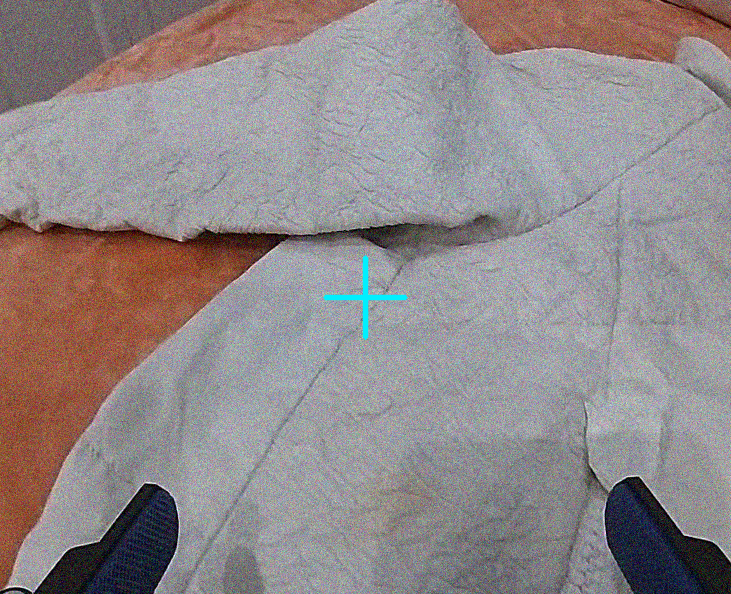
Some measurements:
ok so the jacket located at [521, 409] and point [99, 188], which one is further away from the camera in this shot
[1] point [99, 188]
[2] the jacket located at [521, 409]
[1]
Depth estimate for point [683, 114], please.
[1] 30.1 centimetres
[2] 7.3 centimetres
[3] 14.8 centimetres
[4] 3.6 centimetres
[1]
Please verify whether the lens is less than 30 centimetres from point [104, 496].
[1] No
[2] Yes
[2]
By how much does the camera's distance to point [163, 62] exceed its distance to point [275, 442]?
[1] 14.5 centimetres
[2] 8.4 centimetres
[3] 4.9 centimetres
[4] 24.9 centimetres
[4]
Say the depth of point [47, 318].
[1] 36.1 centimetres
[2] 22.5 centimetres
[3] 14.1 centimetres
[2]
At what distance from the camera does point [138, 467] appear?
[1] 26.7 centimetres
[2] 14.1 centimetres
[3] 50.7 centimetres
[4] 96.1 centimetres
[2]
